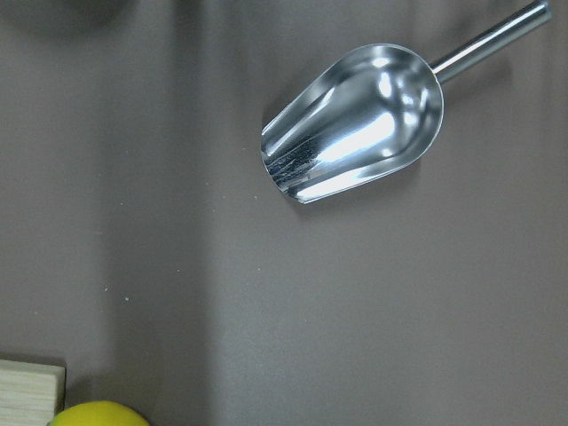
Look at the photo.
[request] How far into the scene is pixel x=185, y=280, counting from the camera? Tell me briefly.
[reply] The camera is 36.0 cm from pixel x=185, y=280.
[request] distance pixel x=407, y=21 and pixel x=386, y=384
Tell me briefly.
[reply] Estimated: 32.1 cm.
[request] Estimate how far from the lens pixel x=386, y=384 is. Tell me briefly.
[reply] It's about 37.3 cm away.
